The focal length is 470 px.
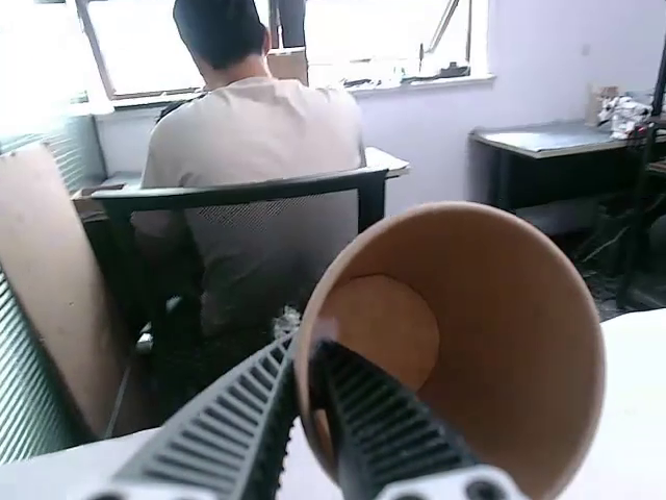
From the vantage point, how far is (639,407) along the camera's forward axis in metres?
0.504

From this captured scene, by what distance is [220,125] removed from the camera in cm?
79.8

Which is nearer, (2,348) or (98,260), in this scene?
(2,348)

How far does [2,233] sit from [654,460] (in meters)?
1.102

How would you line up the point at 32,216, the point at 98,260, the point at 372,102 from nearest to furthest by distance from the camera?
the point at 32,216 < the point at 98,260 < the point at 372,102

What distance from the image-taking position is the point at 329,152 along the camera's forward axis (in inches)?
33.53

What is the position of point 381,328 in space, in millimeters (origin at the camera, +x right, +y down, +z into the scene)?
(19, 32, 189)

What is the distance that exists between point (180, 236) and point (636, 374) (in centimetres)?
65.5

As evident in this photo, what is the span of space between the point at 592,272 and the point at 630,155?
54.5cm

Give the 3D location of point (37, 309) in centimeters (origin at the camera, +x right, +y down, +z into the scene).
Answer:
(-62.4, 12.6, 99.4)

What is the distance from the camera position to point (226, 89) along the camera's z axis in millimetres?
817

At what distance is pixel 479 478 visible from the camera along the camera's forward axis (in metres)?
0.078

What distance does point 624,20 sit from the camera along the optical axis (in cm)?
214.9

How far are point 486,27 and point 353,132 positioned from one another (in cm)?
153.2

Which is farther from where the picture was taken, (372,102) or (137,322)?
(372,102)

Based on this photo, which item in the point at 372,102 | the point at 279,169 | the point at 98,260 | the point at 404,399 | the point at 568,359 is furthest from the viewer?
the point at 372,102

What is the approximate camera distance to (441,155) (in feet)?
7.255

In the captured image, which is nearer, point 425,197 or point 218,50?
point 218,50

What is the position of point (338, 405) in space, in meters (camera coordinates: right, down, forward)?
(0.001, 0.034, 0.104)

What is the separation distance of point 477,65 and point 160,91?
138.1 centimetres

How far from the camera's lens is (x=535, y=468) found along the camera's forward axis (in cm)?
13.4

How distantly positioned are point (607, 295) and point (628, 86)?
103.8 centimetres

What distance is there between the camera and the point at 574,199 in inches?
92.26
